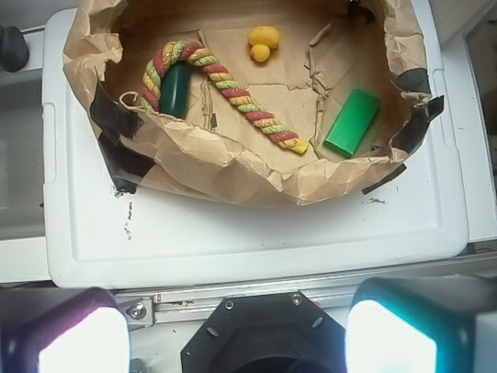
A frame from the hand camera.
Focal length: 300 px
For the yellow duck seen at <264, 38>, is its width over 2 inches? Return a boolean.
False

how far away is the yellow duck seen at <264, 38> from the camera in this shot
Around 285 millimeters.

